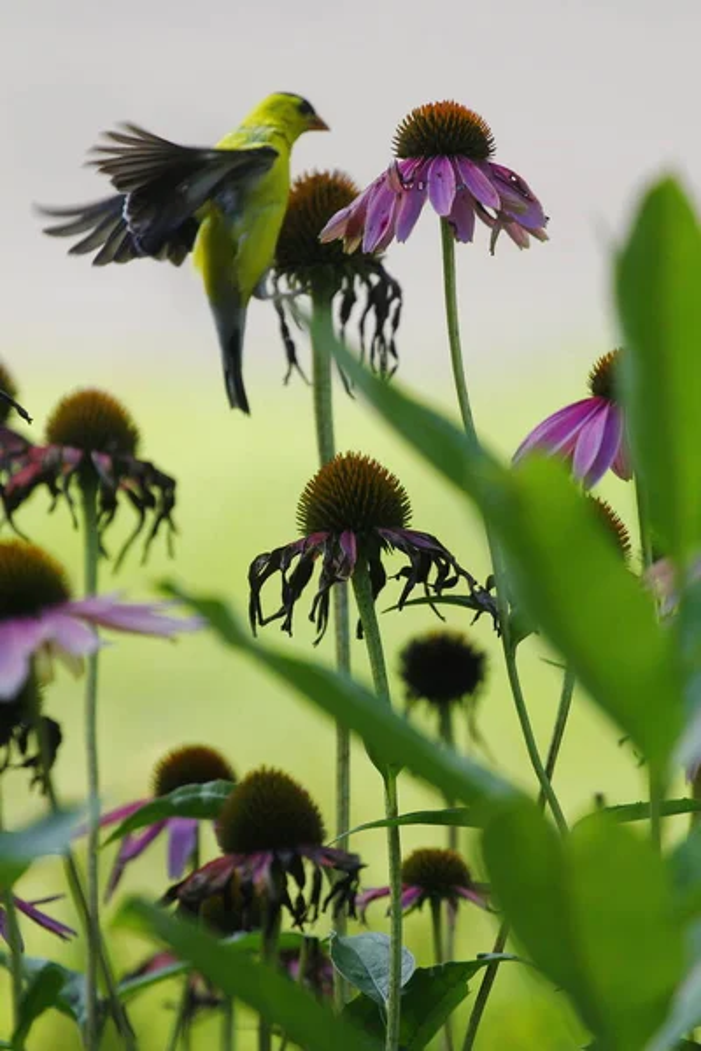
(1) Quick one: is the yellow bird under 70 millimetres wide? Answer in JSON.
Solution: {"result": false}
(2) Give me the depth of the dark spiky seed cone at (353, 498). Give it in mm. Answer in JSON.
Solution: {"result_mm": 654}
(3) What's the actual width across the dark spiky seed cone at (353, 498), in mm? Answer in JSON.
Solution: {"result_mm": 30}
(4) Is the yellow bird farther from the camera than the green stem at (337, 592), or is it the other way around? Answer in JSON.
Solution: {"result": "yellow bird"}
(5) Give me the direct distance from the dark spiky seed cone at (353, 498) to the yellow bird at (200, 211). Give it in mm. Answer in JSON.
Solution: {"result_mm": 335}
